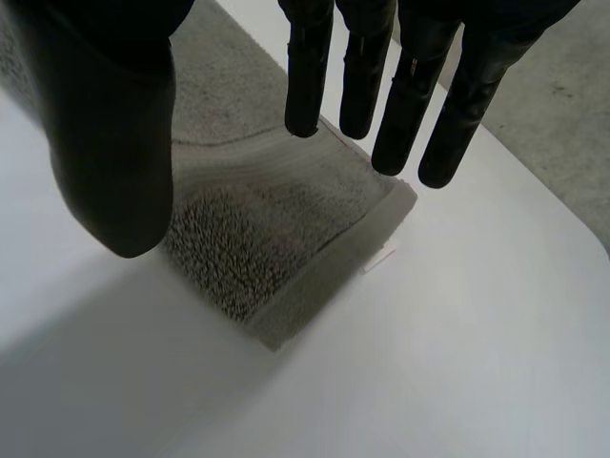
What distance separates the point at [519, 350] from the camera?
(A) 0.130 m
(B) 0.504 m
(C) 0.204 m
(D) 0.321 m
(D) 0.321 m

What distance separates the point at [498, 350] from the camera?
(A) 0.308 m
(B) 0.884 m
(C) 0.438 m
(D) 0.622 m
(A) 0.308 m

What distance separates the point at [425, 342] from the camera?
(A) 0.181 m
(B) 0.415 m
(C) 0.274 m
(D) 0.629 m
(C) 0.274 m

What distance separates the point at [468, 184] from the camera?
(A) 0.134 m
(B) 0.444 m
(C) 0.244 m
(B) 0.444 m

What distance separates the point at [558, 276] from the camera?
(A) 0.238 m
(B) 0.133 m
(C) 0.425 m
(C) 0.425 m

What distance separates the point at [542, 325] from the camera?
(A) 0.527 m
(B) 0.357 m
(B) 0.357 m

